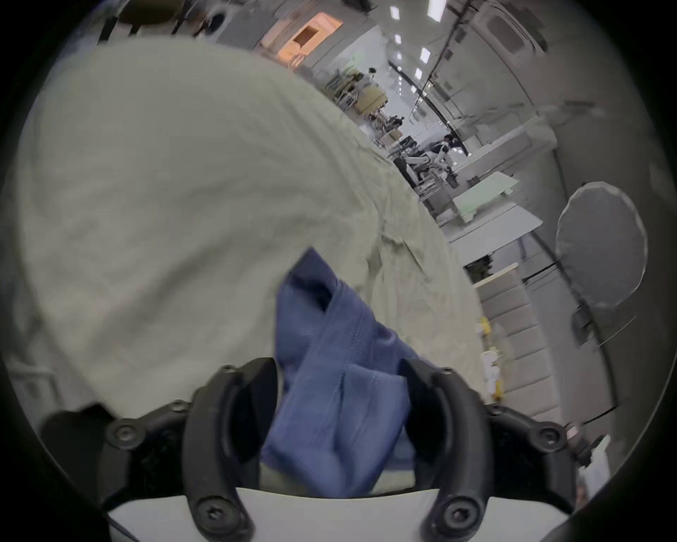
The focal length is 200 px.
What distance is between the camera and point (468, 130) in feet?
15.842

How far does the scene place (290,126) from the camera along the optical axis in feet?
0.855

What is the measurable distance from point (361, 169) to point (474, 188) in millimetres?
4659

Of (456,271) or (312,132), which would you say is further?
(456,271)

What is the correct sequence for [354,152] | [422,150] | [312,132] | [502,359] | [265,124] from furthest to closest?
[422,150] > [502,359] > [354,152] > [312,132] > [265,124]

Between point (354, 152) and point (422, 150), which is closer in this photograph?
point (354, 152)

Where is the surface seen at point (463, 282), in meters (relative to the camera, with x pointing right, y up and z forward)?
(0.598, -0.051, 0.849)

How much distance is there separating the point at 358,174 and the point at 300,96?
1.124 feet

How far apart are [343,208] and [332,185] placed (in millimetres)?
41

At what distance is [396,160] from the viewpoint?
11.282 ft

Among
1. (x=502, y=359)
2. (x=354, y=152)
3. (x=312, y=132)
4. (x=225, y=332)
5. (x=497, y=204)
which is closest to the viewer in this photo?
(x=225, y=332)

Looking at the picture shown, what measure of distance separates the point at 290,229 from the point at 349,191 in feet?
0.527

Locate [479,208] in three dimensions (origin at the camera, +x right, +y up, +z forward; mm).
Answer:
(2885, 1303, 3368)

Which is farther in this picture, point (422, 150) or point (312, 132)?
point (422, 150)

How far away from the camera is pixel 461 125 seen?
4.845 metres

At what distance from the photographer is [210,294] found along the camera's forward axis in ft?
0.310

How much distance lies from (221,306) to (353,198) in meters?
0.238

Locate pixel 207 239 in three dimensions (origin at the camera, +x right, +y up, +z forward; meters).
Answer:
(-0.080, 0.020, 0.104)

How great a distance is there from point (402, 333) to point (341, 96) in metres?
5.872

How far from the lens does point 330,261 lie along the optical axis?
178 millimetres

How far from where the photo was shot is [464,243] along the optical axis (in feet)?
9.964

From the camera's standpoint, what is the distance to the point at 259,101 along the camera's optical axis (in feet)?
0.773

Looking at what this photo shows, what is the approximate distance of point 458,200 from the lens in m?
3.750
